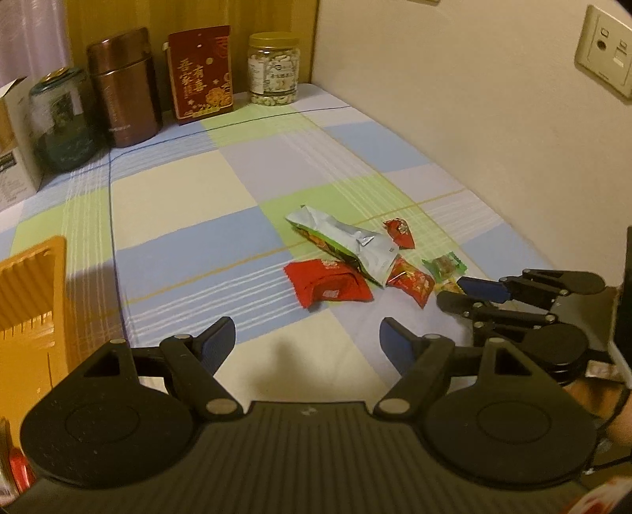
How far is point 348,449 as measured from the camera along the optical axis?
0.047 m

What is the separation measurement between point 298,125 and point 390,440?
0.486 meters

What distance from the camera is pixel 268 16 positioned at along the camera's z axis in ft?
1.506

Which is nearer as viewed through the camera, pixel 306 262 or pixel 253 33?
pixel 306 262

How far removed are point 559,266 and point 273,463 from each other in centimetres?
42.8

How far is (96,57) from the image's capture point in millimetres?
288

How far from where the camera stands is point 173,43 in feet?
1.111

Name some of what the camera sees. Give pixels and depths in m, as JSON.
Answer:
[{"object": "flat red foil packet", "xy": [329, 284], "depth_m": 0.240}]

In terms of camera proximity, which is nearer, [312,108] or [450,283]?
[450,283]

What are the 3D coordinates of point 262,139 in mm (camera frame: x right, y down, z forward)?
(-69, -171, 431)

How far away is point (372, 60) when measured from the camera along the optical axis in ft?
1.489

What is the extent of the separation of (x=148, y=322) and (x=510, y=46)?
50.5 centimetres

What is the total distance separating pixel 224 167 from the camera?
37.5 cm

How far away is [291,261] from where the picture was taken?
0.279 m

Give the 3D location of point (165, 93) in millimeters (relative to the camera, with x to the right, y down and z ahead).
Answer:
(-258, -284, 438)

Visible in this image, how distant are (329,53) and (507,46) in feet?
1.306

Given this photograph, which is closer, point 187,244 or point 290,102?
point 187,244

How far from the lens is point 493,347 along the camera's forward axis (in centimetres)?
8.1
